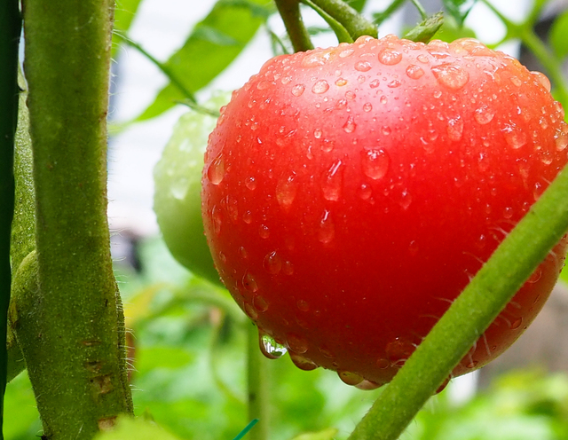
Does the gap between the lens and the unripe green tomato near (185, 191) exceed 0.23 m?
yes
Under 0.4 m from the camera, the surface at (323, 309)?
yes
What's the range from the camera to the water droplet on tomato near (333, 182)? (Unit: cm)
19.1 cm
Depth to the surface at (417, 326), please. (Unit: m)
0.196 m
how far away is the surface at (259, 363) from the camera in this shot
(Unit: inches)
12.2 in
